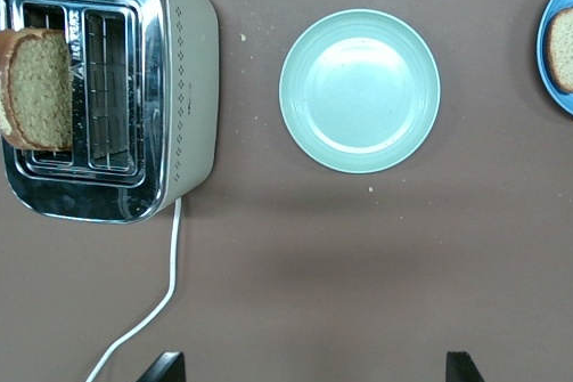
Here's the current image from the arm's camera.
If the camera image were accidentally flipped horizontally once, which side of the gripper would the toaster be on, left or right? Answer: right
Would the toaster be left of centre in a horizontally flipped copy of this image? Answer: no
